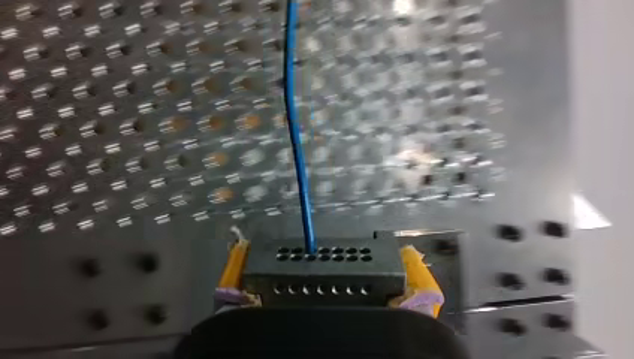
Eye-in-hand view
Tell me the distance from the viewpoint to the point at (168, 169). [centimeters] Close to 24.3cm.
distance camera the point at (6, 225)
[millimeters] 237mm.
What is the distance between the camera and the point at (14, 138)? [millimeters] I'd say 232mm.
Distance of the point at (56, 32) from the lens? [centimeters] 22.9cm or so.
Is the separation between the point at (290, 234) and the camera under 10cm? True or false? false
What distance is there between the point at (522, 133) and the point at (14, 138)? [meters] That's roughly 0.278m.
